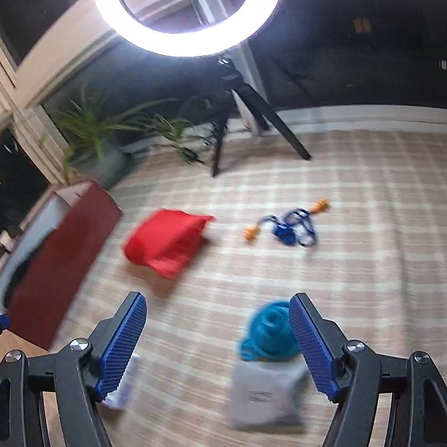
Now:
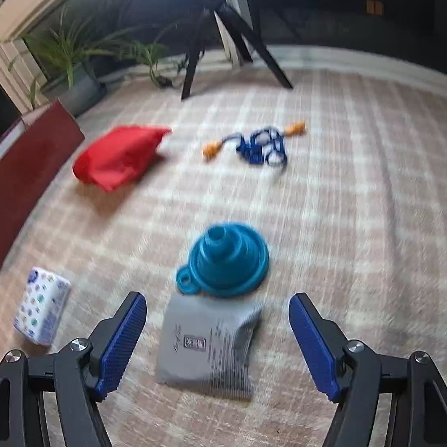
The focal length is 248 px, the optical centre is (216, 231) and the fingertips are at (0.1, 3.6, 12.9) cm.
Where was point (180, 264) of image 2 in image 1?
[239, 337]
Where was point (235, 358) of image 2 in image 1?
[292, 404]
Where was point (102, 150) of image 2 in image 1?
[153, 236]
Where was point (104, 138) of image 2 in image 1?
[150, 221]
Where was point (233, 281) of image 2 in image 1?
[285, 347]
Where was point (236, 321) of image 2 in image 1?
[290, 376]
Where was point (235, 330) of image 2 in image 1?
[290, 383]
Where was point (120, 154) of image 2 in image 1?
[171, 242]
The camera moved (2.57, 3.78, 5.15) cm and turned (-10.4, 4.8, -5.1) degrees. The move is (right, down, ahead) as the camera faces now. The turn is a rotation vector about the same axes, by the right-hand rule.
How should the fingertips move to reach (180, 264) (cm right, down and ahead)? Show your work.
Match in image 1: (239, 337)
Lens distortion: too large to triangulate
Estimated depth ~ 20.5 cm
Right of the camera = (x - centre x) * depth / focal length = (180 - 216) * 20.5 / 248 = -3.0 cm
Down from the camera = (y - centre y) * depth / focal length = (264 - 231) * 20.5 / 248 = 2.7 cm
Offset = (right, down, depth) - fingertips = (-3.0, 2.7, 20.5) - (0.1, 3.6, 12.9) = (-3.1, -0.9, 7.6) cm
Between the fingers? no
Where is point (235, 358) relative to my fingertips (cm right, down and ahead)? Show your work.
Match in image 1: (292, 404)
Lens distortion: too large to triangulate
Estimated depth ~ 14.5 cm
Right of the camera ~ 1.2 cm
Down from the camera ~ 8.3 cm
Offset = (right, down, depth) - fingertips = (1.2, 8.3, 14.5) - (0.1, 3.6, 12.9) = (1.1, 4.7, 1.6) cm
Between the fingers? no
